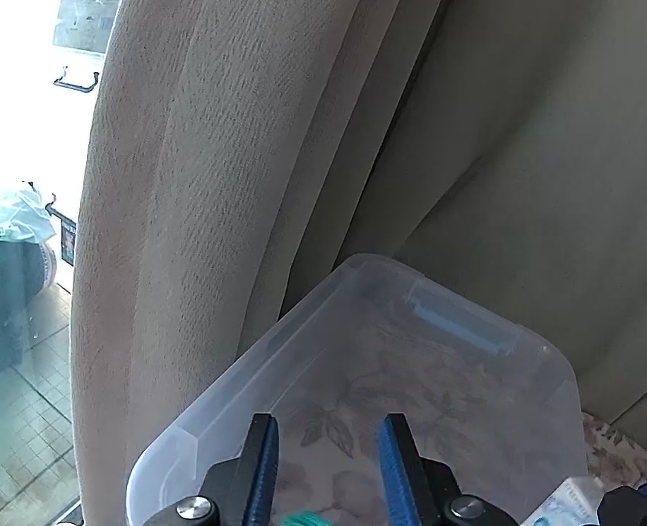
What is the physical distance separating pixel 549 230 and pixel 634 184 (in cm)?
11.9

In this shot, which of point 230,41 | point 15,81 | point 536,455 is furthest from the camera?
point 15,81

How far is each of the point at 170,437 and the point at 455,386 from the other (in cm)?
43.1

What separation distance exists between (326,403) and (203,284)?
26.9 centimetres

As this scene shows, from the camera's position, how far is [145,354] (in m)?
0.214

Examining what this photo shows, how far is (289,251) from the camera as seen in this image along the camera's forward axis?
0.959 ft

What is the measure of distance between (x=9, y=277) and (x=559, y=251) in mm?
1166

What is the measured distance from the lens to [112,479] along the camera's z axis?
24.7 centimetres

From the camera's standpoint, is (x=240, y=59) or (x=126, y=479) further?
(x=126, y=479)

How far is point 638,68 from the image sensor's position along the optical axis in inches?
13.01

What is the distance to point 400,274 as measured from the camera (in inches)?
14.24

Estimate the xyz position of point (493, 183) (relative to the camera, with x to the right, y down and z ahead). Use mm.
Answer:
(190, -93, 459)

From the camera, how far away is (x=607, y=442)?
1.621ft

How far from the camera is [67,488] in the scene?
68.3 cm

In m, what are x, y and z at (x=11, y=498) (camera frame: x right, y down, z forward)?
(-0.637, 0.448, 0.610)

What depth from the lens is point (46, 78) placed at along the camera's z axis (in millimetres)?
938
